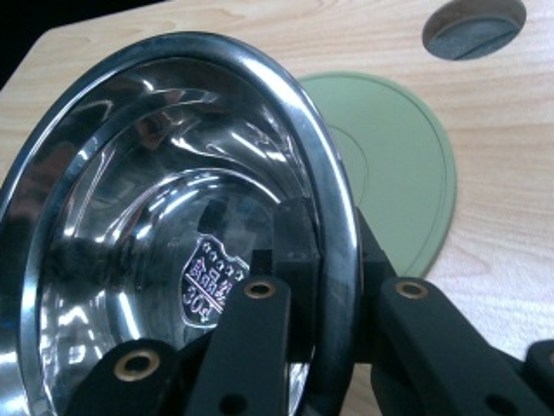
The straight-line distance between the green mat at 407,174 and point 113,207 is 5.3 inches.
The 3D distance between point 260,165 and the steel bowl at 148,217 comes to 2.5 inches.
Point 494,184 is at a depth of 6.2 inches.
